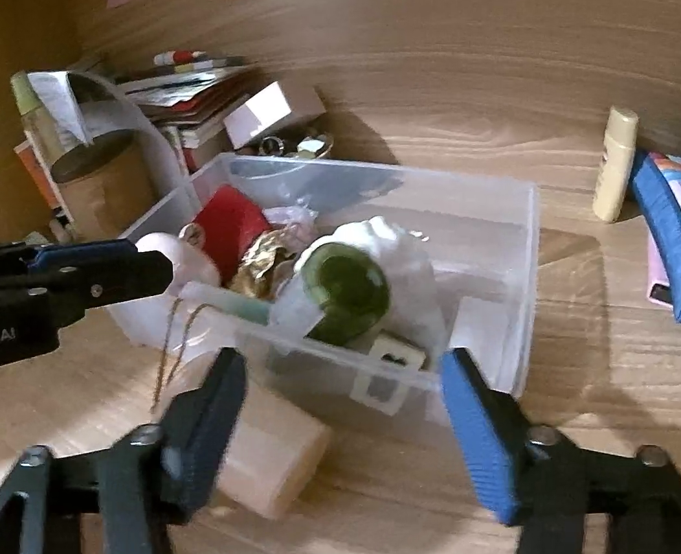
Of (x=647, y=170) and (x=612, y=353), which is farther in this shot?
(x=647, y=170)

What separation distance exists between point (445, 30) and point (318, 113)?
0.475 ft

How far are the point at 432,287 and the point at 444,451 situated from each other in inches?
3.56

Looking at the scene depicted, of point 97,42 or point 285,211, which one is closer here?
point 285,211

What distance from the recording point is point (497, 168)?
1.181ft

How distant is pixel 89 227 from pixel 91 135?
11.1cm

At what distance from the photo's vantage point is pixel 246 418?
0.160 m

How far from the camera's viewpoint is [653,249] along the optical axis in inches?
9.55

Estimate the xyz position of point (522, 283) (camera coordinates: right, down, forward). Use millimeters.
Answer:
(85, 4, 174)

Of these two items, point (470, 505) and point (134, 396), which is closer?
point (470, 505)

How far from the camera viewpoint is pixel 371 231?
209 millimetres

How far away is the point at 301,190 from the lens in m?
0.313

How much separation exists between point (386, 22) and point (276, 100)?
0.123m

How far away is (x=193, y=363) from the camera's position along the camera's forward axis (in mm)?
174

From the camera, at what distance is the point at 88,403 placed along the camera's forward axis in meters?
0.236

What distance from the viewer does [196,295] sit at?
198 millimetres

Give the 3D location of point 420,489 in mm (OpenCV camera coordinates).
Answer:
(39, 106, 176)

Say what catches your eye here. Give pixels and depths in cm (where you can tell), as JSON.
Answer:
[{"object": "tape roll", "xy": [276, 450], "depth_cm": 15.1}, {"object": "dark green jar", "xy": [347, 295], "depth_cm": 16.2}, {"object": "clear plastic bin", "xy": [526, 242]}]
